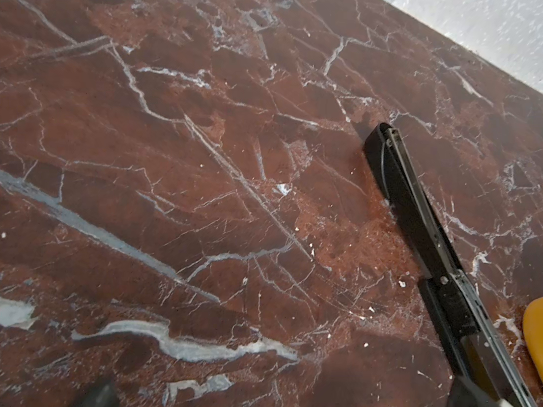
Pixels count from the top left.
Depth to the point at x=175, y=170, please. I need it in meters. 0.232 meters
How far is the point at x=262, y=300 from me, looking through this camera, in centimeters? 21.7 centimeters
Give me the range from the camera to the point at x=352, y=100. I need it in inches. 13.9 inches
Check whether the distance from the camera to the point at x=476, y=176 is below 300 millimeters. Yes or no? no
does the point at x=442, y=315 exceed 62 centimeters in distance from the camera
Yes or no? no
